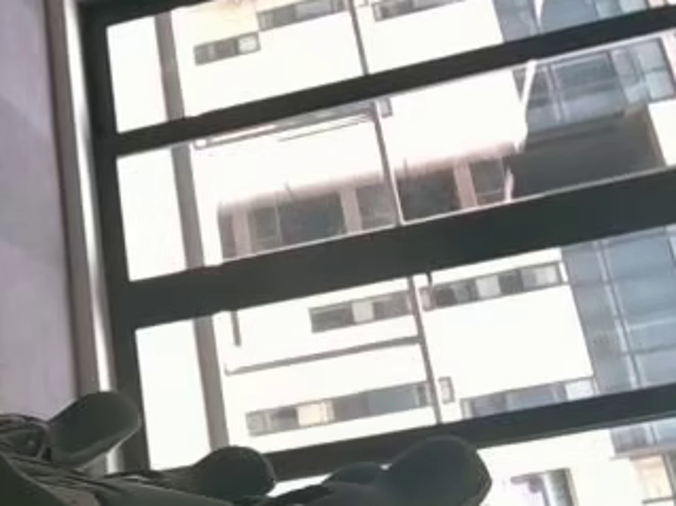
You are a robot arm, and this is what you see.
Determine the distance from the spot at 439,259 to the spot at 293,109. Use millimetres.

Roughly 608 millimetres.

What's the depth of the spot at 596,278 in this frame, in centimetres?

Roughly 250.4 centimetres.

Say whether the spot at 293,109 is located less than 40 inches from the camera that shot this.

No.

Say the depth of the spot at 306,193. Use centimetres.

Roughly 262.8 centimetres.

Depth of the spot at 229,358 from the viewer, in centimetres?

Roughly 255.3 centimetres.

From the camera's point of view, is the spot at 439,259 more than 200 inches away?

No.

